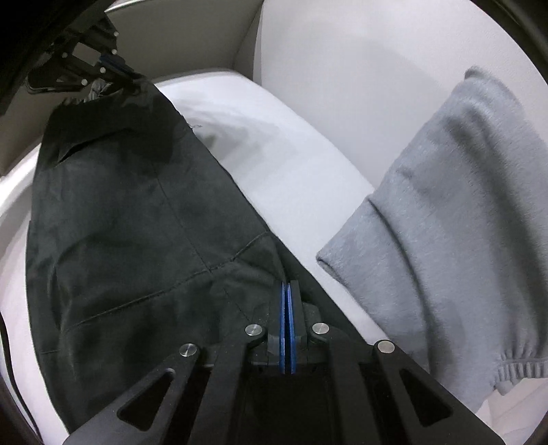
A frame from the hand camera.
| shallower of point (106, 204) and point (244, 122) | Point (106, 204) |
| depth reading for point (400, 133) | 22.4 centimeters |
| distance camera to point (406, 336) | 16.8 centimeters |
